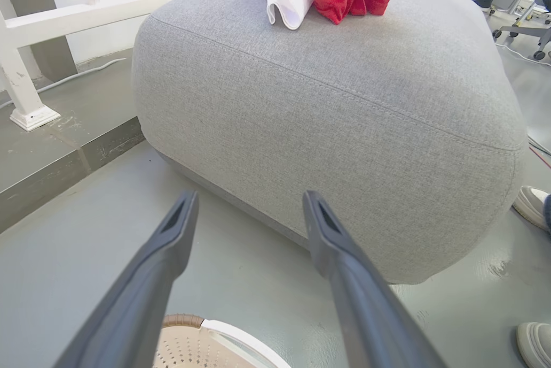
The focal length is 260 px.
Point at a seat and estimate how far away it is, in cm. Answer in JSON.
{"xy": [328, 106], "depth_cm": 27.6}
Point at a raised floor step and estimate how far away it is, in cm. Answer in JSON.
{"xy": [6, 208], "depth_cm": 43.1}
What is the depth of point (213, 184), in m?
0.457
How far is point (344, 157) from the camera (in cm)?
28.4
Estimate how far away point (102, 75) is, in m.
0.707
